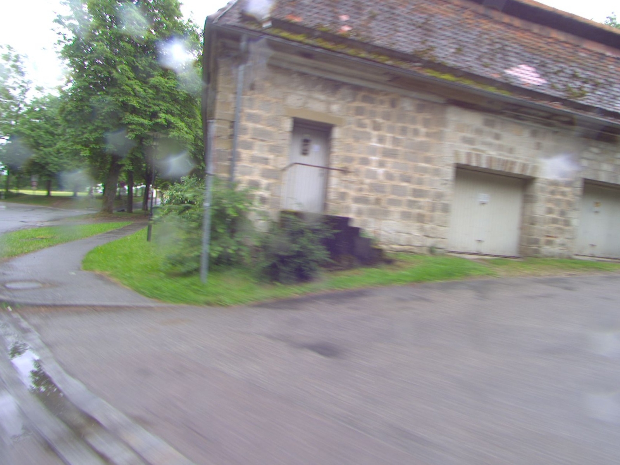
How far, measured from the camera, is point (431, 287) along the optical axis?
670 cm

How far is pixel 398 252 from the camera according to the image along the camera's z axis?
30.0 feet

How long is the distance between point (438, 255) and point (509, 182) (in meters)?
3.35

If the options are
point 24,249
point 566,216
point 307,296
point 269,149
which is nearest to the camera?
point 307,296

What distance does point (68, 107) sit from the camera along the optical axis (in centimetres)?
2341

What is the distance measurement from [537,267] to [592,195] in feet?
15.2

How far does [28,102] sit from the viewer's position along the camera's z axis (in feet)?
185

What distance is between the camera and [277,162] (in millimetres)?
8475

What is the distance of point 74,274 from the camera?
757cm

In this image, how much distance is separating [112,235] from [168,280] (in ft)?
31.5

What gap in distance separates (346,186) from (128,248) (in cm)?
627

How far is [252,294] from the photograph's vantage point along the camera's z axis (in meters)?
6.35

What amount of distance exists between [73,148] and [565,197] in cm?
2514

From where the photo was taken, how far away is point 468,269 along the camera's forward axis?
26.1ft

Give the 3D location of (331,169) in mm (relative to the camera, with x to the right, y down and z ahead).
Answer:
(487, -1325, 8361)

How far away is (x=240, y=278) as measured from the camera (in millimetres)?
7146

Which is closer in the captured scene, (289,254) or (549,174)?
(289,254)

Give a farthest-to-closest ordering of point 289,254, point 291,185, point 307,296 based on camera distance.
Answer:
point 291,185 > point 289,254 > point 307,296

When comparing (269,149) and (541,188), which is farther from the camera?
(541,188)

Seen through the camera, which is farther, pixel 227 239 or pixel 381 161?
pixel 381 161

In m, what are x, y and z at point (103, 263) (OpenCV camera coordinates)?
(-4.55, 0.67, 8.75)

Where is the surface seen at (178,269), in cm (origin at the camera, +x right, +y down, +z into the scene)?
(-274, 75, 820)

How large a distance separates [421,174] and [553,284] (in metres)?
3.85
